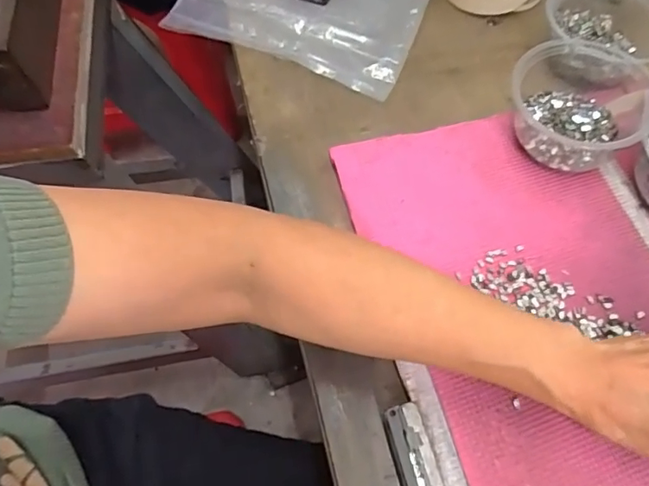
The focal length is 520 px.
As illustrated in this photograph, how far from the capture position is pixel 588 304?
0.377 meters

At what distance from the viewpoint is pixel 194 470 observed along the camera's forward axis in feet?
1.773

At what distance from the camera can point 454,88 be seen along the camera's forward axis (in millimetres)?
484

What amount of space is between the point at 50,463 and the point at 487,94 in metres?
0.478

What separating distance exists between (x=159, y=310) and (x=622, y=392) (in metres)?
0.264

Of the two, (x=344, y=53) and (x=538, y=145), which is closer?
(x=538, y=145)

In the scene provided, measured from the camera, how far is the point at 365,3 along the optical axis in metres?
0.527

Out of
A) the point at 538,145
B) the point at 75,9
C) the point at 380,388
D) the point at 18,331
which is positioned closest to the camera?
the point at 18,331

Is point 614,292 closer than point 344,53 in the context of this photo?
Yes

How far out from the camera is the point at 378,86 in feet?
1.583

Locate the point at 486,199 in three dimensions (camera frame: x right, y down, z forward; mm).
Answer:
(134, -36, 419)

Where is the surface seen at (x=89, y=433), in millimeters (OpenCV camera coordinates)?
(-214, 175, 513)

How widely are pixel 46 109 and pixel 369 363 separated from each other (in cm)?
40.1

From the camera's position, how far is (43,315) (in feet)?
0.747

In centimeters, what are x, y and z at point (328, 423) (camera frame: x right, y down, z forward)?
(0.4, 12.3, 36.5)

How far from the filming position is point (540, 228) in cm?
40.6

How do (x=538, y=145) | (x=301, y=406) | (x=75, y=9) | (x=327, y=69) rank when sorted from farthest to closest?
(x=301, y=406) → (x=75, y=9) → (x=327, y=69) → (x=538, y=145)

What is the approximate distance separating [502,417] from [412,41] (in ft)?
1.157

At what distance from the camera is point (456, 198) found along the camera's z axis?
41.8 centimetres

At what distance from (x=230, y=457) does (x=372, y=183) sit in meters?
0.329

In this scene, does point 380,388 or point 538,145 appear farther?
point 538,145

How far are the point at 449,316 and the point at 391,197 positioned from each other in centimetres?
14.4

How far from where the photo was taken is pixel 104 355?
0.925 meters
